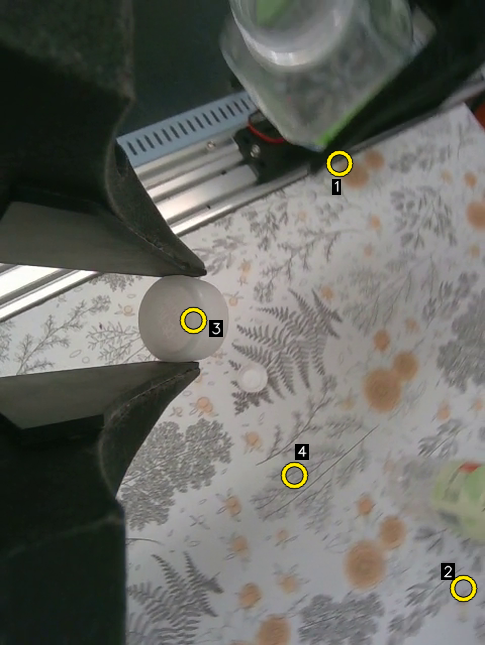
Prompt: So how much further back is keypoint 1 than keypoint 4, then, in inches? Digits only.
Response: 4.1

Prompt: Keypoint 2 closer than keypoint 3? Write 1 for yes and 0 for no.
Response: 0

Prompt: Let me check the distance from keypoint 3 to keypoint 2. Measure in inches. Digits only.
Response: 17.6

